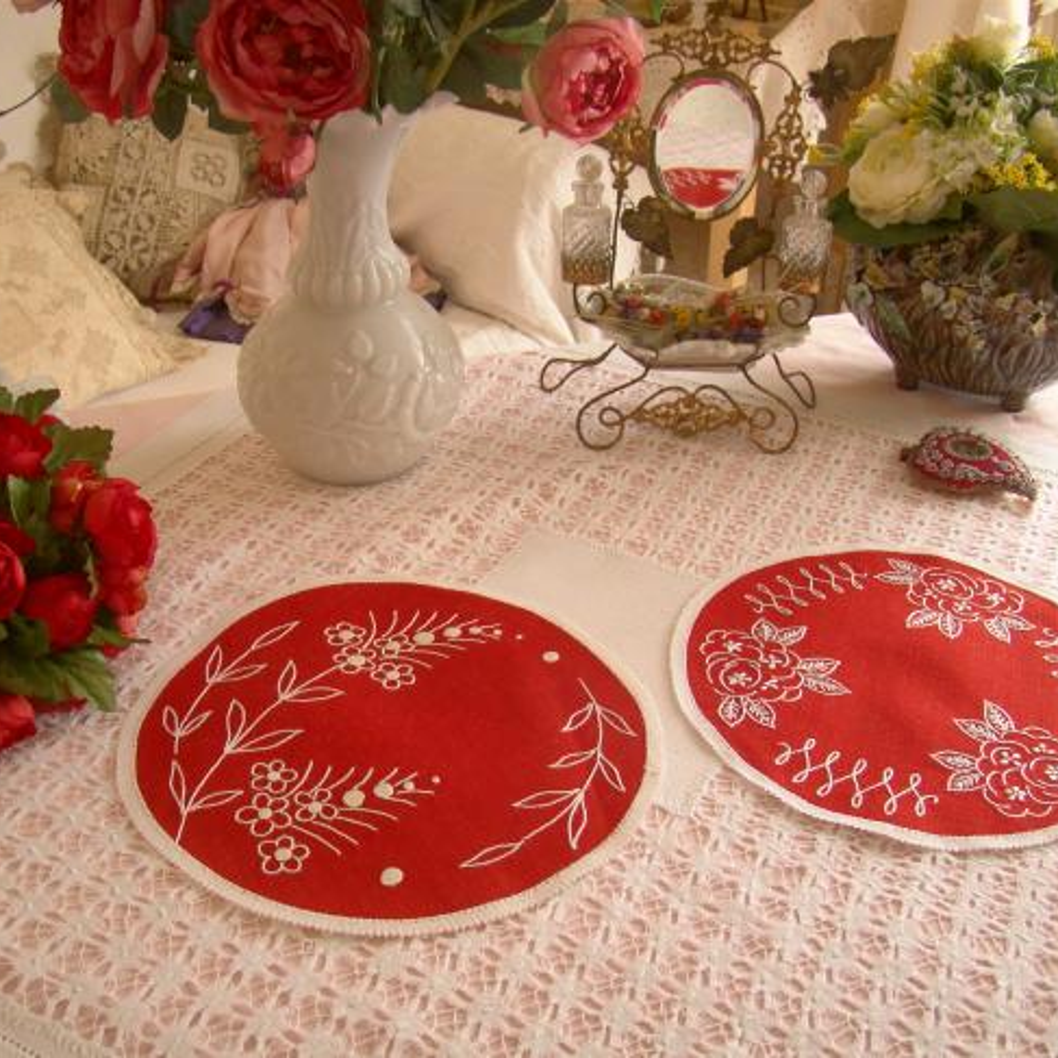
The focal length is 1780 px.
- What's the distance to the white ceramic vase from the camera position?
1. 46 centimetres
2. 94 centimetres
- 2
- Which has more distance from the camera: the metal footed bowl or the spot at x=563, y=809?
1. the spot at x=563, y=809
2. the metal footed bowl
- 2
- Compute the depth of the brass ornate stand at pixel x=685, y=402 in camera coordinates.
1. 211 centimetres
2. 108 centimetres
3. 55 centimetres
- 2
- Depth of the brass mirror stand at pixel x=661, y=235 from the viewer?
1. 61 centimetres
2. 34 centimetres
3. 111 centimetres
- 3
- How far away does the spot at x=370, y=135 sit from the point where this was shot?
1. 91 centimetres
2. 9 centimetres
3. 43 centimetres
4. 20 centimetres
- 1
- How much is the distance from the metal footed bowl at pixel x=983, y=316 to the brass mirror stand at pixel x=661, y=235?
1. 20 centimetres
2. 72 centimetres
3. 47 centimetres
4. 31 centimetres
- 1
